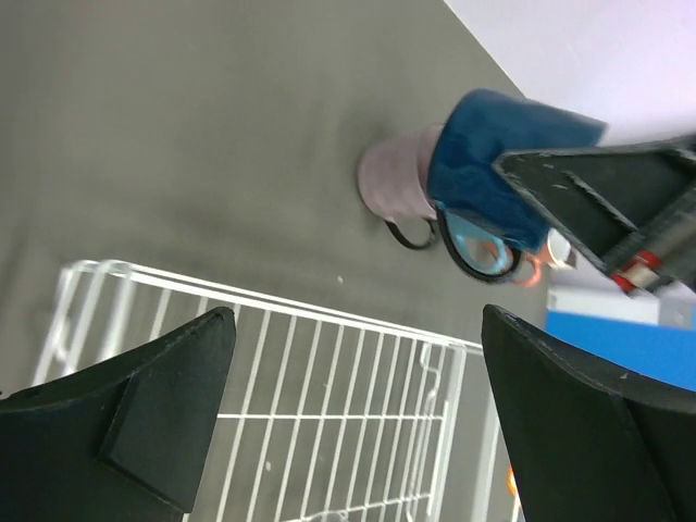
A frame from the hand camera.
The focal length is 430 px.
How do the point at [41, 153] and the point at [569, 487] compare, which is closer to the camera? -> point at [569, 487]
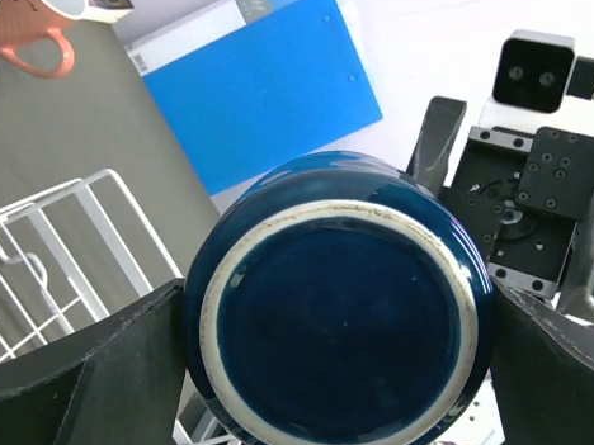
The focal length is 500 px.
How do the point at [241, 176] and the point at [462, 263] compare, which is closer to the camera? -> point at [462, 263]
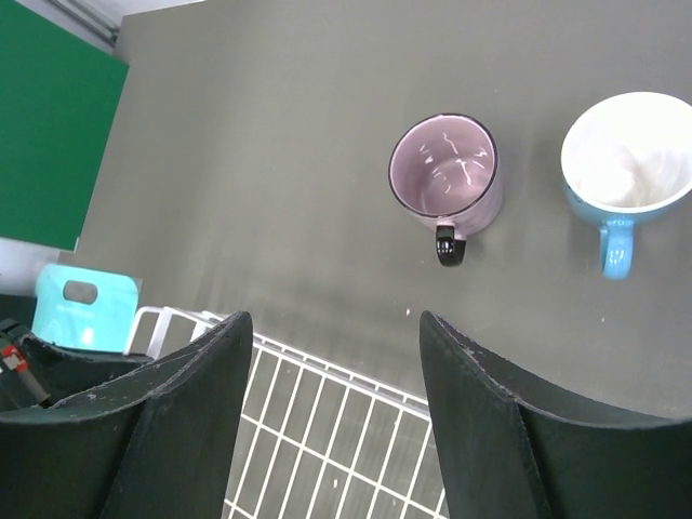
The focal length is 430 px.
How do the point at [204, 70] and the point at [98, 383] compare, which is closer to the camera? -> point at [98, 383]
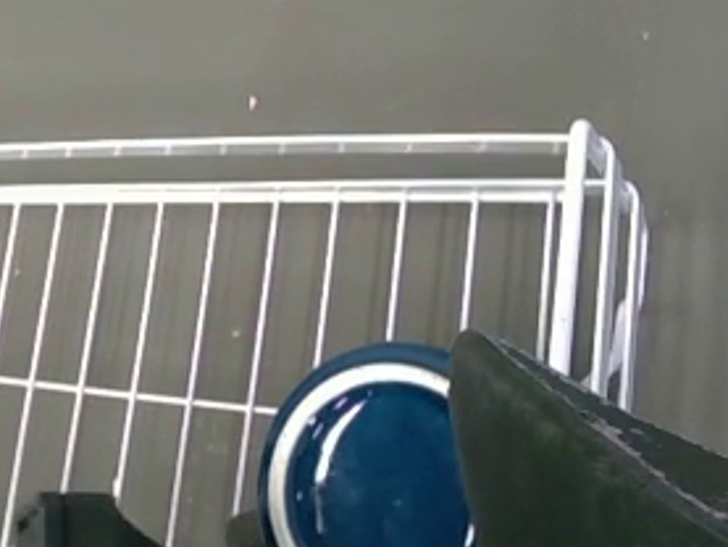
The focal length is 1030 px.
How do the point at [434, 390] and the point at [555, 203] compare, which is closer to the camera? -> point at [434, 390]
